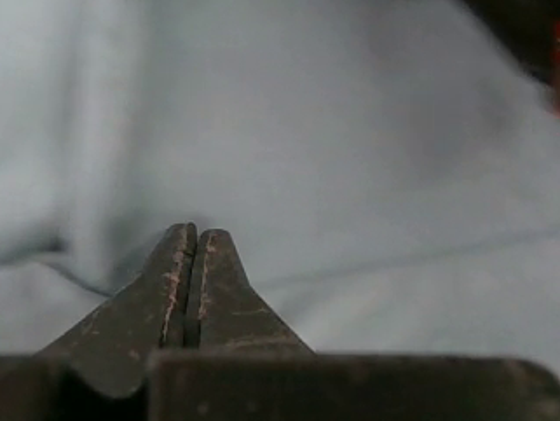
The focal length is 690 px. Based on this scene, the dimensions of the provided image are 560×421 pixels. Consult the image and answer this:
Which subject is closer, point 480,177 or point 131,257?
point 131,257

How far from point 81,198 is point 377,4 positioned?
0.295ft

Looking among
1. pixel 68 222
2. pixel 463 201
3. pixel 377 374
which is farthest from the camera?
pixel 463 201

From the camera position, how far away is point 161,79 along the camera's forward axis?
0.512 ft

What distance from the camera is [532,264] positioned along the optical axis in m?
0.187

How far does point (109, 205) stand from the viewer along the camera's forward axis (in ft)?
0.496

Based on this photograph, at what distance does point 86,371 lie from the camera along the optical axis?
7.5 cm

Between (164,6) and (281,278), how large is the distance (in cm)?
7.0

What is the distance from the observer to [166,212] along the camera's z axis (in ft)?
0.516

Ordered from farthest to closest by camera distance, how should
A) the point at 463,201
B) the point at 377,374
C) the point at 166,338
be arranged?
the point at 463,201, the point at 166,338, the point at 377,374

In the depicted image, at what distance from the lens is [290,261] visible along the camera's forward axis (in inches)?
6.53

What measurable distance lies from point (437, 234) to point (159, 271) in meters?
0.089

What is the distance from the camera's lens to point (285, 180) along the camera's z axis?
165mm

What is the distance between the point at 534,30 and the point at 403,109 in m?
0.047

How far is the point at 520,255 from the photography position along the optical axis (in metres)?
0.186

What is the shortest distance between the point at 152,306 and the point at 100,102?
6.8cm

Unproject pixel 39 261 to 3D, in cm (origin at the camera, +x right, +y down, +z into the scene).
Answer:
(-5.4, 1.1, 14.9)

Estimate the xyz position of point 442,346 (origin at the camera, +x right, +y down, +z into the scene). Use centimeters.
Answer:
(4.1, 3.4, 18.0)

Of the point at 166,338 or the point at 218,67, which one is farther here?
the point at 218,67

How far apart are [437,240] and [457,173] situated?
0.74 inches

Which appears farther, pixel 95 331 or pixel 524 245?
pixel 524 245

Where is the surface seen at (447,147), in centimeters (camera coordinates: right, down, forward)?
(4.4, -1.7, 18.3)

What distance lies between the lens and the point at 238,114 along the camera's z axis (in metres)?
0.163
